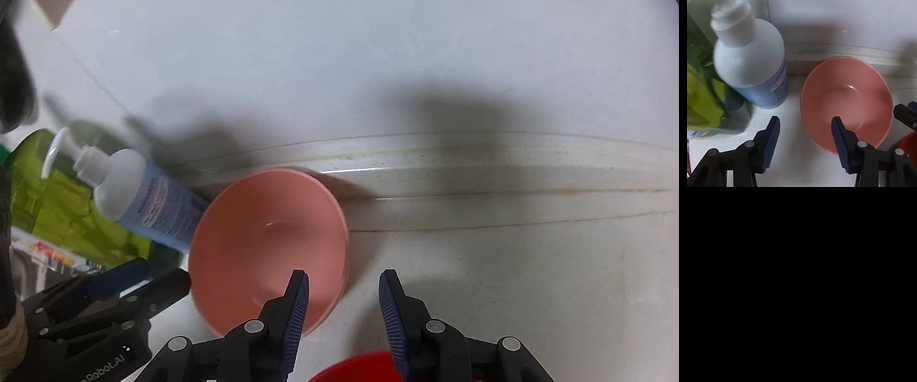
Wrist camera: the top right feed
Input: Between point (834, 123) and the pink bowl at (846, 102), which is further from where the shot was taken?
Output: The pink bowl at (846, 102)
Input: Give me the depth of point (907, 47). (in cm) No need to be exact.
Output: 15cm
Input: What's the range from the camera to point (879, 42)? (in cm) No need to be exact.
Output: 15cm
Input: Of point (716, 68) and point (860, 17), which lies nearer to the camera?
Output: Point (716, 68)
